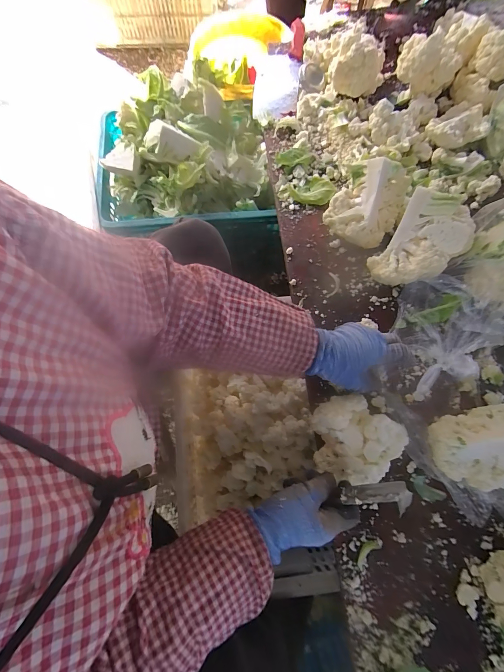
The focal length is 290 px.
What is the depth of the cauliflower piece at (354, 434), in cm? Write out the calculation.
Edges: (314, 431), (406, 431)
True size ≈ 12.5 cm
Apparent size = 406 - 314 = 92 px
Depth = focal length * true size / apparent size = 290 * 12.5 / 92 = 39.4 cm
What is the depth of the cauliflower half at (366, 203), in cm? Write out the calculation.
Edges: (390, 159), (346, 241)
True size ≈ 15.4 cm
Apparent size = sqrt((390 - 346)^2 + (241 - 159)^2) = 93 px
Depth = focal length * true size / apparent size = 290 * 15.4 / 93 = 48.0 cm
